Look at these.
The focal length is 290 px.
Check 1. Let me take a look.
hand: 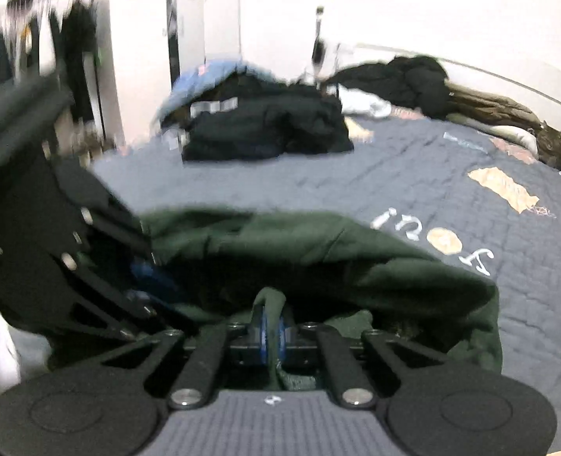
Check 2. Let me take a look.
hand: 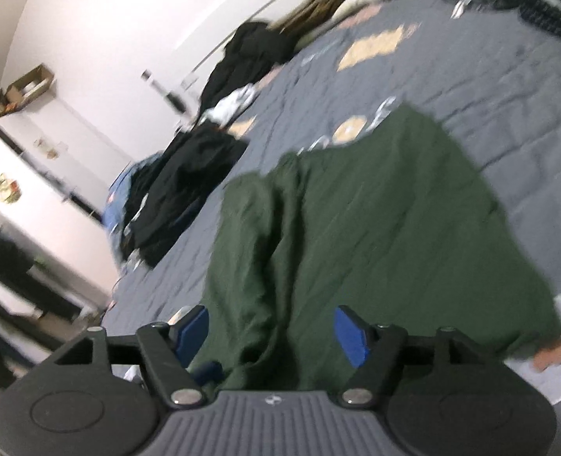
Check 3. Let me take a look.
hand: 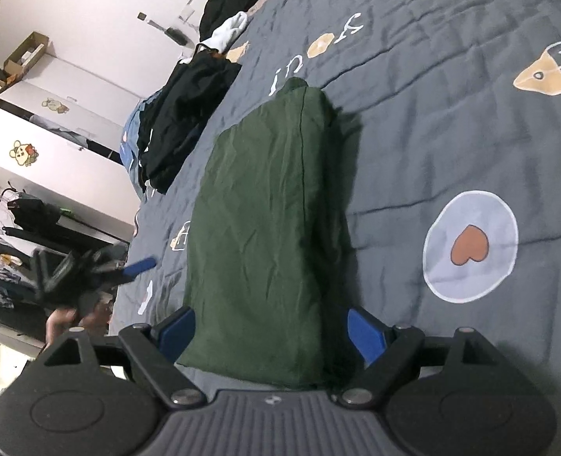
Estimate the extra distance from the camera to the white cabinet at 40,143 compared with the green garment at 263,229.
1.207 meters
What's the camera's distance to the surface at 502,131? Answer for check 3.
0.144 meters
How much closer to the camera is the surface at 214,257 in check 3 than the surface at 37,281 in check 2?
1.149 meters
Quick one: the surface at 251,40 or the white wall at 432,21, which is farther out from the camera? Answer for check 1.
The surface at 251,40
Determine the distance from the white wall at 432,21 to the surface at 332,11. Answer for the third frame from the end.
0.701 meters
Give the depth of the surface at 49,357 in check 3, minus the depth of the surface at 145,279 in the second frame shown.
-0.577 meters
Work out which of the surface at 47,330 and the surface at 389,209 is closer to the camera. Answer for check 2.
The surface at 389,209
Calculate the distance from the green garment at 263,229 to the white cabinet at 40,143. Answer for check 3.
2.127 meters
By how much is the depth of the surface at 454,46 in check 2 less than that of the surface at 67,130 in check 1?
1.283 meters
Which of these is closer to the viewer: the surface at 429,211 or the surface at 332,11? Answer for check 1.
The surface at 429,211
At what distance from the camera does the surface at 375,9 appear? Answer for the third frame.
0.318 meters
